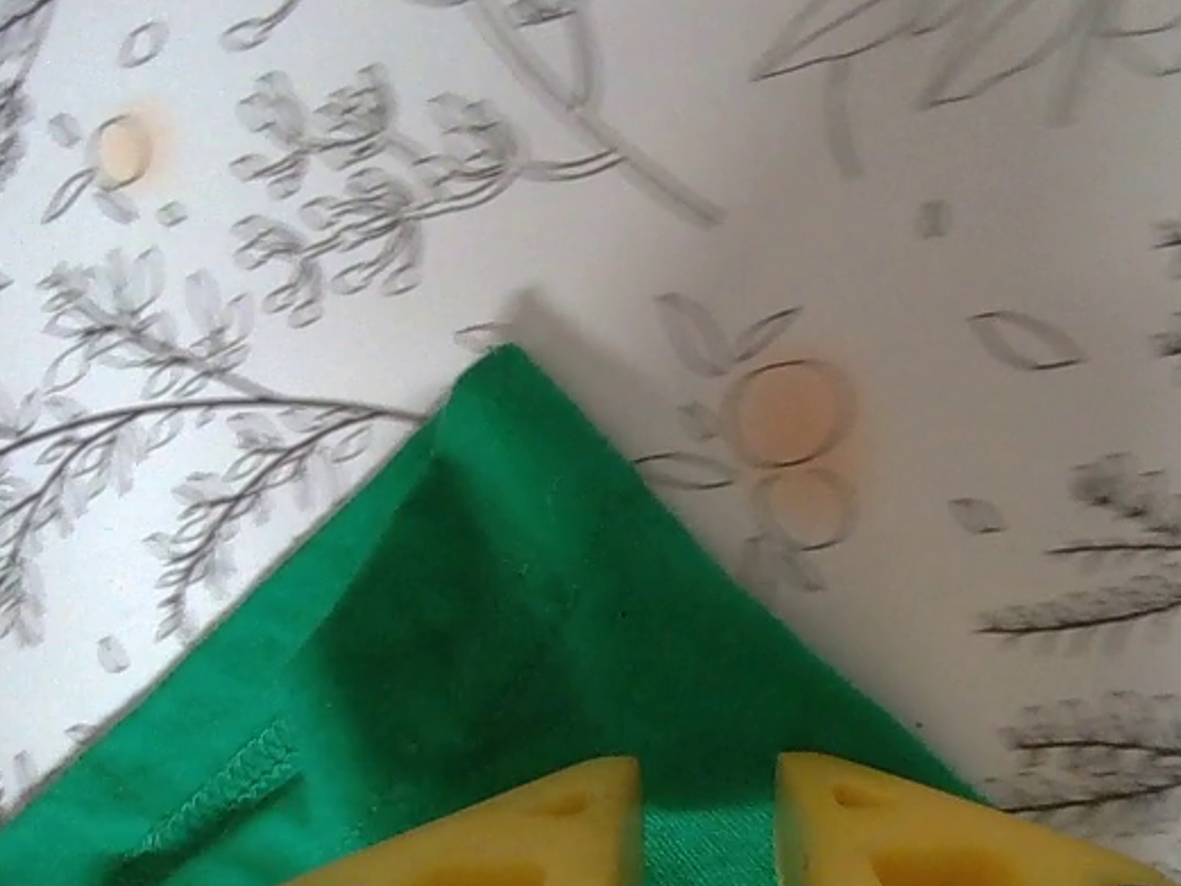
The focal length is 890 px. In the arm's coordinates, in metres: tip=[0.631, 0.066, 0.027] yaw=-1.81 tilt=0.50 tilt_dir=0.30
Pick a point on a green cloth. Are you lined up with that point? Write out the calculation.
Green cloth: at (499, 617)
Going straight down, the gripper lands at: (715, 789)
Error right in the picture ≈ -0.024 m
Error up in the picture ≈ 0.019 m
Picture right, in the arm's axes = (cos(yaw), sin(yaw)) = (cos(-1.81), sin(-1.81)) = (-0.237, -0.972)
Picture up, in the arm's axes = (-sin(yaw), cos(yaw)) = (0.972, -0.237)
Move = error right × picture right + error up × picture up = -0.024 × (-0.237, -0.972) + 0.019 × (0.972, -0.237) = (0.024, 0.019) m
Target = tip + move = (0.631, 0.066) + (0.024, 0.019) = (0.655, 0.085) m
Distance to move = √(0.024² + 0.019²) = 0.031 m
Lined up (within 0.02 m)? 0.031 ≥ 0.02, so no
